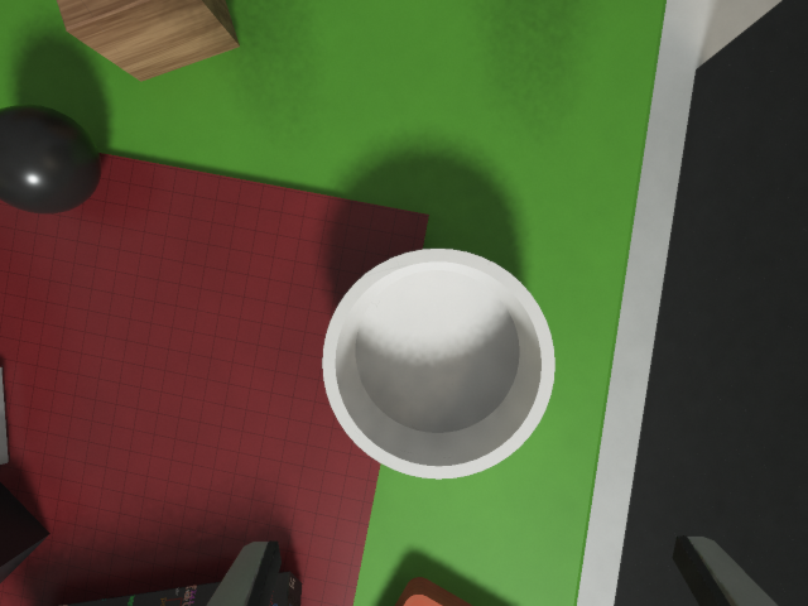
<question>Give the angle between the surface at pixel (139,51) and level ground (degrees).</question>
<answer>90</answer>
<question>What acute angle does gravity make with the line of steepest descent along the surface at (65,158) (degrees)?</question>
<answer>28</answer>
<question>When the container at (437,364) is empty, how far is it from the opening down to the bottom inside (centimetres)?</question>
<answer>3</answer>
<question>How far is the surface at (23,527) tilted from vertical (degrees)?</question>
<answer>0</answer>
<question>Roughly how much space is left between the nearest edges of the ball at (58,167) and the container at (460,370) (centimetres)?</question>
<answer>11</answer>
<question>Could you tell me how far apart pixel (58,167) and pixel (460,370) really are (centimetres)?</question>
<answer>16</answer>
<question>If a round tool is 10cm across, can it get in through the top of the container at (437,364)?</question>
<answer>No.</answer>
